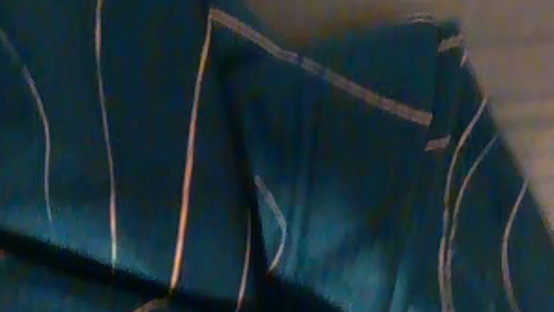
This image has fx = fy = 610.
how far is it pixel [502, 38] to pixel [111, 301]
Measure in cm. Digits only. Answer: 8.4
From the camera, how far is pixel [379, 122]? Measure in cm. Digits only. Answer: 11.1
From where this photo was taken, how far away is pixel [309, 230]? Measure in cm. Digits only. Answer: 11.2
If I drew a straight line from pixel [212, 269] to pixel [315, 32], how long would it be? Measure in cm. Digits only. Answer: 4.6
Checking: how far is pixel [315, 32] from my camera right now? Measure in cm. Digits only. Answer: 10.9
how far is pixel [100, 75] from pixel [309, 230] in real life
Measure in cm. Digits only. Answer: 4.6
